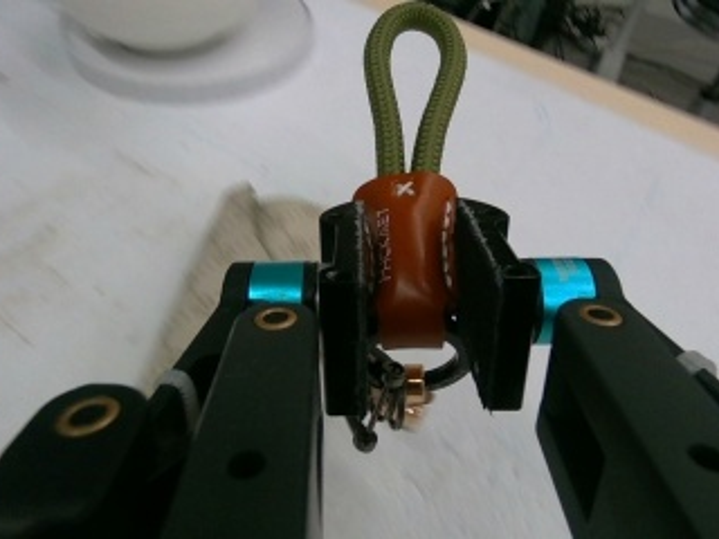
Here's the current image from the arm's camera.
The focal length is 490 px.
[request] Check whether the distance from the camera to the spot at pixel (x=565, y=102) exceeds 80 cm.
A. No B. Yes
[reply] A
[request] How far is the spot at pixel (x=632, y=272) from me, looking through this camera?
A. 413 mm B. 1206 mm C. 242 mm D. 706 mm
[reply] C
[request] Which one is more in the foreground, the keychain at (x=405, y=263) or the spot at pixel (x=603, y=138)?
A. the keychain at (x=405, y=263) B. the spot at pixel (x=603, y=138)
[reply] A
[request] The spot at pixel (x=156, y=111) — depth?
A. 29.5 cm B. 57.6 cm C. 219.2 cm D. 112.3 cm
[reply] A
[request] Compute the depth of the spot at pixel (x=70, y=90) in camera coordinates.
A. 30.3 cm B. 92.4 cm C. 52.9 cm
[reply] A
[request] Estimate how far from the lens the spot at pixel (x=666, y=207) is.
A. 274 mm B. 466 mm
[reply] A
